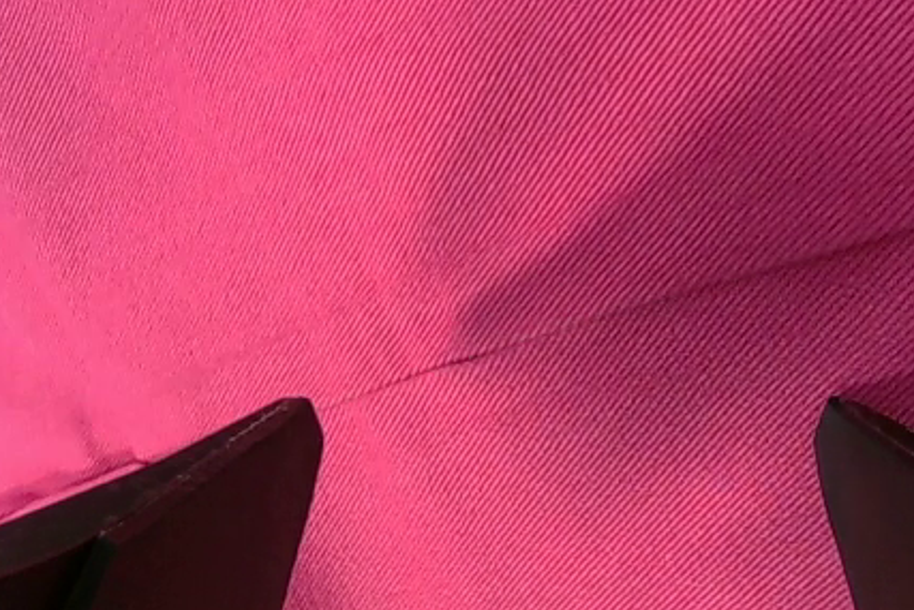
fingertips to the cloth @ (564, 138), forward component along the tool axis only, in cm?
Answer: about 3.4 cm
